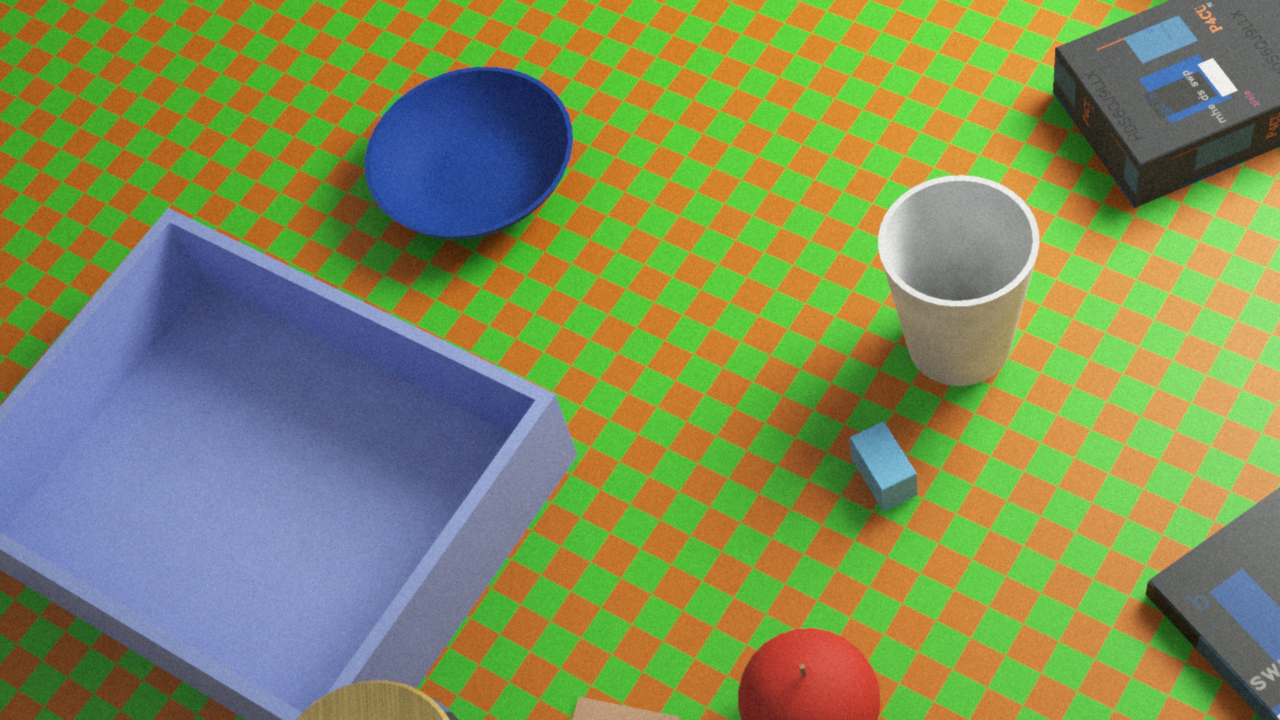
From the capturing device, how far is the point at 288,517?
1.014 m

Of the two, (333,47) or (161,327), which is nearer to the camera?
(161,327)

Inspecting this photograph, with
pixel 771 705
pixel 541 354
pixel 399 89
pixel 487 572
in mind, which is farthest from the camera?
pixel 399 89

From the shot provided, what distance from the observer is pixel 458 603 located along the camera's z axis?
0.957 m

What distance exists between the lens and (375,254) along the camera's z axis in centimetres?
110.1

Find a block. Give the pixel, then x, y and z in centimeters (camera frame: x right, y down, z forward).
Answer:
(883, 466), at (12.2, 5.4, 95.3)

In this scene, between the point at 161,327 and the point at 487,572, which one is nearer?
the point at 487,572

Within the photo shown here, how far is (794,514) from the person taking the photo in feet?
3.194

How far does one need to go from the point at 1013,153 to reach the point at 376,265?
0.370 meters

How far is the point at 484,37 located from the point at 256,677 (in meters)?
0.430

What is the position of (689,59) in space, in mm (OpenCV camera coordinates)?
(30, -181, 1142)

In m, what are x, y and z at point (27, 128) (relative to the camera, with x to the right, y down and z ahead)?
(-0.386, -0.146, 1.194)

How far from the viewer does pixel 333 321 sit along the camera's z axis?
103.3 centimetres

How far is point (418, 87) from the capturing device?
3.684 feet

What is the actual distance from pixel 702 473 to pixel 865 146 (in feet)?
0.745

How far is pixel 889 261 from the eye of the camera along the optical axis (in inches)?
37.35

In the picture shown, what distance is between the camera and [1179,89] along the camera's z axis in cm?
102.7

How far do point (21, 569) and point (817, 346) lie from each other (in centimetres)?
43.3
